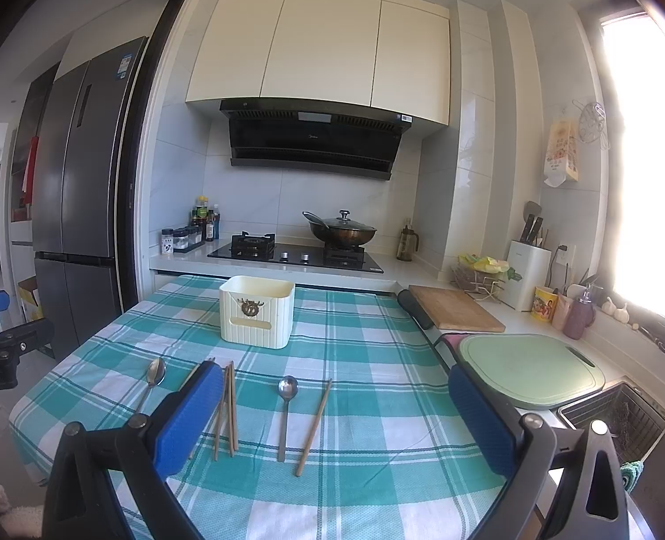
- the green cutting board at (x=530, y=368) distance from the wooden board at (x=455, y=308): 12.6in
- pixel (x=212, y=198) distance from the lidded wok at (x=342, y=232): 33.6in
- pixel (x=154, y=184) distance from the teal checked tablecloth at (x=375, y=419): 44.8in
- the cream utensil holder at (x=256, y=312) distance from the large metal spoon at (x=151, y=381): 10.6in
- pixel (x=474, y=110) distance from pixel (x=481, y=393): 51.1in
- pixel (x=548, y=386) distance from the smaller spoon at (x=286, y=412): 19.8in
